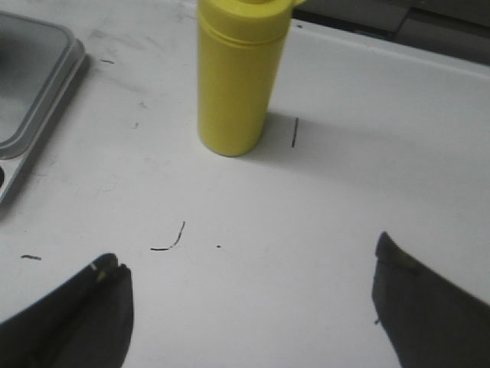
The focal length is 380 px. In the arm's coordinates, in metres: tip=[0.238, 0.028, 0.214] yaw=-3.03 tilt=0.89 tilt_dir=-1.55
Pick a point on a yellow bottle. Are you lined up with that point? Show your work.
Yellow bottle: pixel (242, 32)
Where the gripper would land if lowered straight down: (224, 348)
Gap right in the picture ≈ 0.003 m
Gap up in the picture ≈ 0.158 m
Picture right, in the arm's axes = (cos(yaw), sin(yaw)) = (cos(-3.03), sin(-3.03)) = (-0.994, -0.111)
Picture up, in the arm's axes = (-sin(yaw), cos(yaw)) = (0.111, -0.994)
Move = gap right × picture right + gap up × picture up = 0.003 × (-0.994, -0.111) + 0.158 × (0.111, -0.994) = (0.015, -0.157) m
Goal = tip + move = (0.238, 0.028) + (0.015, -0.157) = (0.253, -0.129) m
Distance to move = √(0.015² + (-0.157)²) = 0.158 m
Lined up (within 0.02 m)? 0.158 ≥ 0.02, so no
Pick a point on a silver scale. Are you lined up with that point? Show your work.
Silver scale: pixel (41, 54)
Where the gripper would land if lowered straight down: (224, 348)
Gap right in the picture ≈ -0.170 m
Gap up in the picture ≈ 0.238 m
Picture right, in the arm's axes = (cos(yaw), sin(yaw)) = (cos(-3.03), sin(-3.03)) = (-0.994, -0.111)
Picture up, in the arm's axes = (-sin(yaw), cos(yaw)) = (0.111, -0.994)
Move = gap right × picture right + gap up × picture up = -0.170 × (-0.994, -0.111) + 0.238 × (0.111, -0.994) = (0.195, -0.218) m
Goal = tip + move = (0.238, 0.028) + (0.195, -0.218) = (0.433, -0.190) m
Distance to move = √(0.195² + (-0.218)²) = 0.292 m
Lined up (within 0.02 m)? 0.292 ≥ 0.02, so no
